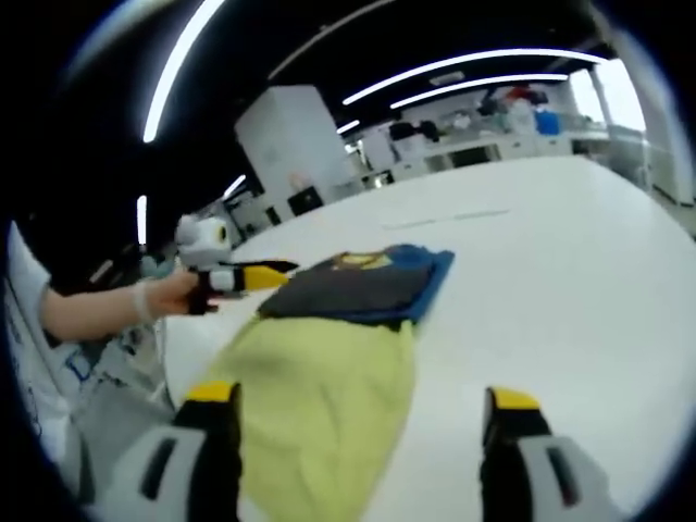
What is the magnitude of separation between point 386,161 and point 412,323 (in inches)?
97.49

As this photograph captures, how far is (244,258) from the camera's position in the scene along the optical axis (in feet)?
3.82

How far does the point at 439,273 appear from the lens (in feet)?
0.94

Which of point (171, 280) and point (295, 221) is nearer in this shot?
point (171, 280)

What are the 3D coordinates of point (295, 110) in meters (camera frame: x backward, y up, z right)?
(-2.364, 2.317, -0.841)

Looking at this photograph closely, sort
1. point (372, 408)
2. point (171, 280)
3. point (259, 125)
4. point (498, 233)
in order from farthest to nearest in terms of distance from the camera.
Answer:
point (259, 125), point (498, 233), point (171, 280), point (372, 408)

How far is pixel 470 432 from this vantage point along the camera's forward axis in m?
0.12

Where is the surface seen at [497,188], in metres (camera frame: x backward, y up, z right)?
(-0.489, 0.247, 0.373)

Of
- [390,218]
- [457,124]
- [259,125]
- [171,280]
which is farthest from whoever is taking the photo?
[457,124]

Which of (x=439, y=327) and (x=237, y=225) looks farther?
(x=237, y=225)

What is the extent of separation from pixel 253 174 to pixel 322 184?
4.063 ft

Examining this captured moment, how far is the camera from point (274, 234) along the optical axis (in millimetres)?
1336

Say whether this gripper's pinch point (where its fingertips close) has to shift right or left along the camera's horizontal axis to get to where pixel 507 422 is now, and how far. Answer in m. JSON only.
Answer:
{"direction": "right", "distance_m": 0.047}

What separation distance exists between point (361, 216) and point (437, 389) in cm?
66.5

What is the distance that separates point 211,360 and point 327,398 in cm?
31.0

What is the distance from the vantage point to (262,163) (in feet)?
9.21

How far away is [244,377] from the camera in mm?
277

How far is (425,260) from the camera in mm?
329

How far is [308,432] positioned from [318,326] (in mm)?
158

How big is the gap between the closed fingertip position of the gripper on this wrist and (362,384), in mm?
83

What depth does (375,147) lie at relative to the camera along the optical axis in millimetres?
2211

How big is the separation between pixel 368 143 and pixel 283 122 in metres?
1.19

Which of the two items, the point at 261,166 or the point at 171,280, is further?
the point at 261,166

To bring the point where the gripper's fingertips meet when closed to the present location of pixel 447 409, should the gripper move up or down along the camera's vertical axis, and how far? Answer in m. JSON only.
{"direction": "down", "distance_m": 0.045}

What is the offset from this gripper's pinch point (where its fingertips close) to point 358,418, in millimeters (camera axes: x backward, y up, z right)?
(-41, -60, -11)

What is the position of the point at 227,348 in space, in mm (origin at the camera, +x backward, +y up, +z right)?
(-360, -124, -239)

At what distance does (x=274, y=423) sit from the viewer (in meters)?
0.19
